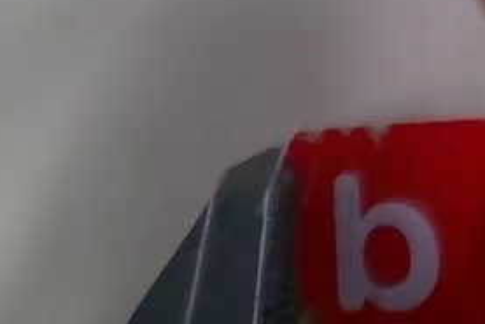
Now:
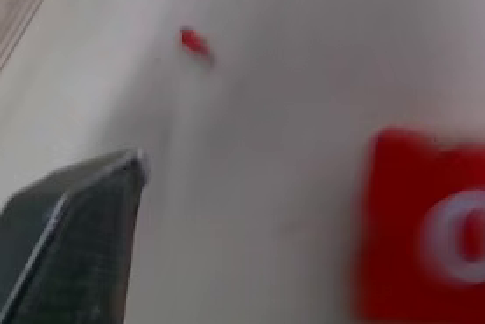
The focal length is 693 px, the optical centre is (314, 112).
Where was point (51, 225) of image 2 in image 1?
on the gripper
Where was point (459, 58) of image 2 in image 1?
out of view
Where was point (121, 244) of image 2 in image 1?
on the gripper
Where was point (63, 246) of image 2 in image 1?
on the gripper
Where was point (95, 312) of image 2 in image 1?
on the gripper
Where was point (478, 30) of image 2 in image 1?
out of view
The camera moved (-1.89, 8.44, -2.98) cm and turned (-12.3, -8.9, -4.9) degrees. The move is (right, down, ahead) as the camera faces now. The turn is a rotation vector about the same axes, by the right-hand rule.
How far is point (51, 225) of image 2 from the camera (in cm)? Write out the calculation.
Match in image 1: it moves with the camera, so can't triangulate
Depth ≈ 7.0 cm
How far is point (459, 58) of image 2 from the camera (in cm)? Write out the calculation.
Match in image 1: out of view, so can't triangulate
Depth ≈ 13.6 cm
